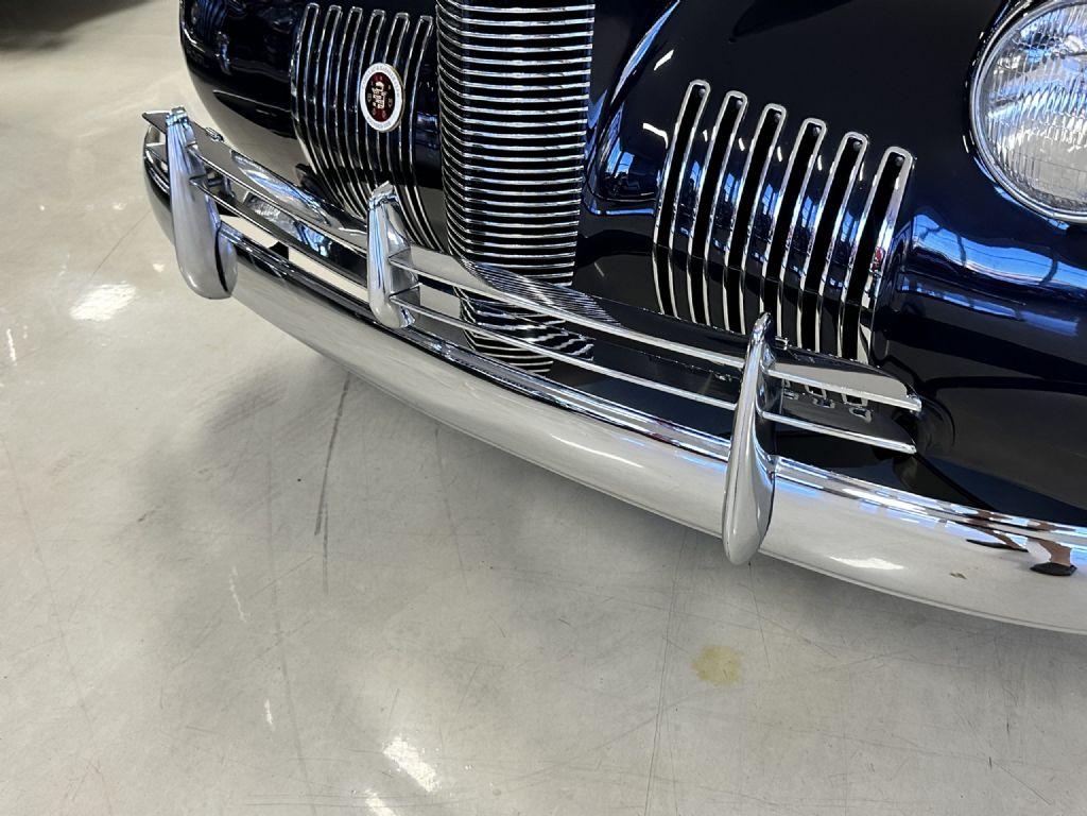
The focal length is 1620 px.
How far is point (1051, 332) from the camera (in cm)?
178.9
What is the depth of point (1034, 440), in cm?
183.2
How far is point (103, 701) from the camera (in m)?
2.146
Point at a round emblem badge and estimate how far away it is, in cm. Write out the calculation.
Position in the image: (382, 97)
Edges: (380, 62), (383, 132)
Span in the image = sqrt((383 - 380)^2 + (132 - 62)^2) = 70 px
Real span ≈ 10.0 cm
Distance = focal length * real span / span in the image = 1620 * 10.0 / 70 = 231.4 cm
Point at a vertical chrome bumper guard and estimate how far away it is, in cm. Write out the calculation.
Position in the image: (196, 217)
Edges: (173, 109), (217, 300)
Span in the image = sqrt((217 - 173)^2 + (300 - 109)^2) = 196 px
Real span ≈ 27.1 cm
Distance = focal length * real span / span in the image = 1620 * 27.1 / 196 = 224.0 cm
